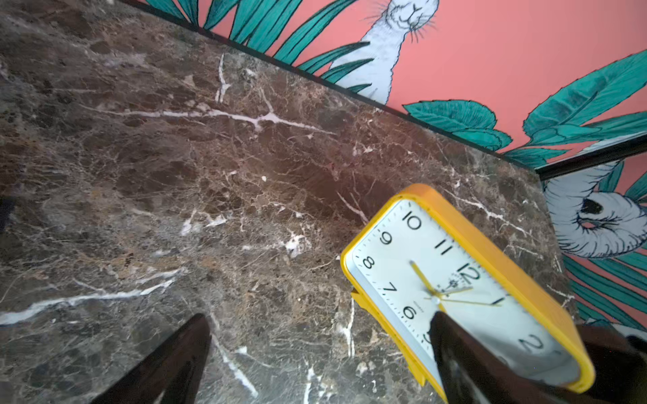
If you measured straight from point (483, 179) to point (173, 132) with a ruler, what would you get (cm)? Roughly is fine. 59 cm
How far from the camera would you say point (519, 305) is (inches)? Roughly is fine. 6 in
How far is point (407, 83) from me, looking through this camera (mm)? 419 mm
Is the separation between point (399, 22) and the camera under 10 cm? no
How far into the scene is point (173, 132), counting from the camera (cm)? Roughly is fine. 25 cm
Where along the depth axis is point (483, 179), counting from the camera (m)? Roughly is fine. 0.51 m
